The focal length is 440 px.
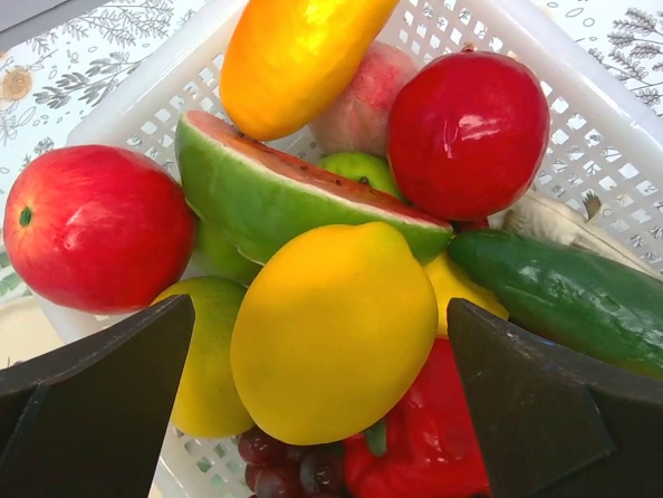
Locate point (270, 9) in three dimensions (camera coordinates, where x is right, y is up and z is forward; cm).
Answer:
(-2.6, 10.1, 18.5)

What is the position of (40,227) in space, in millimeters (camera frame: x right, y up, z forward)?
(-115, 9, 169)

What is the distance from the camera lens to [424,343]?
0.458ft

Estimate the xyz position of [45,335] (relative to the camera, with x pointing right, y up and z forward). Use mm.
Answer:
(-210, -63, 312)

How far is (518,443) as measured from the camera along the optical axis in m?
0.096

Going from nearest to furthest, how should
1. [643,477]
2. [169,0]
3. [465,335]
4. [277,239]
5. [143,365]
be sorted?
[643,477]
[143,365]
[465,335]
[277,239]
[169,0]

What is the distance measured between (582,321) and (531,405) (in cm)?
10.6

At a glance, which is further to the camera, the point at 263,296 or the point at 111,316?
the point at 111,316

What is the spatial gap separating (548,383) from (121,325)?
9.9cm

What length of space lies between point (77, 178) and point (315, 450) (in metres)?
0.154

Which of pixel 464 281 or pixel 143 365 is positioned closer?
pixel 143 365

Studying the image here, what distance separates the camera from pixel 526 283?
0.185m

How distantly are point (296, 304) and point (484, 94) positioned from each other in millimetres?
119

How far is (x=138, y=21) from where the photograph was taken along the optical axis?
0.343 m

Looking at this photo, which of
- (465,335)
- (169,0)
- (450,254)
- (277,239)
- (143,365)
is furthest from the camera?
(169,0)

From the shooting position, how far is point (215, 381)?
0.602 feet

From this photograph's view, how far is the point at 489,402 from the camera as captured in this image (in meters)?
0.112

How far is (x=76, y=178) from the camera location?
6.79 inches

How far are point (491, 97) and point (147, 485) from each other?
0.181 m

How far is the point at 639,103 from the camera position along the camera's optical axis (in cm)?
18.2

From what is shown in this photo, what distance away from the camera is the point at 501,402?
104 millimetres

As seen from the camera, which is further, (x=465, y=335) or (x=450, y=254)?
(x=450, y=254)

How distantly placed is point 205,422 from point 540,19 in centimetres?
22.7
